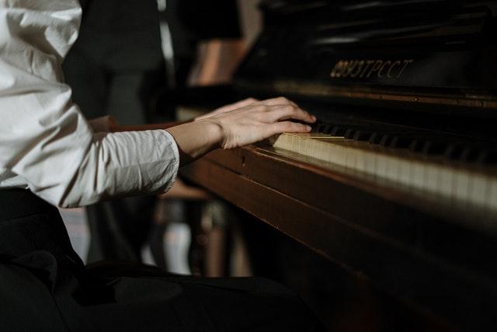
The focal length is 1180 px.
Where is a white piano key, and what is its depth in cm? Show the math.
Location: (478, 190)
Endpoints: (477, 174), (479, 205)
Size in pixels = sqrt((479 - 477)^2 + (205 - 174)^2) = 31 px
Physical size ≈ 4.9 cm
Depth = focal length * physical size / size in pixels = 1180 * 4.9 / 31 = 186.5 cm
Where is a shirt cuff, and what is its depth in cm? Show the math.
Location: (175, 160)
Endpoints: (167, 131), (172, 186)
Size in pixels = sqrt((172 - 167)^2 + (186 - 131)^2) = 55 px
Physical size ≈ 10.8 cm
Depth = focal length * physical size / size in pixels = 1180 * 10.8 / 55 = 231.7 cm
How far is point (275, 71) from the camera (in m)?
3.161
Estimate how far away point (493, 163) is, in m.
1.986
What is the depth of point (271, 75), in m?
3.170
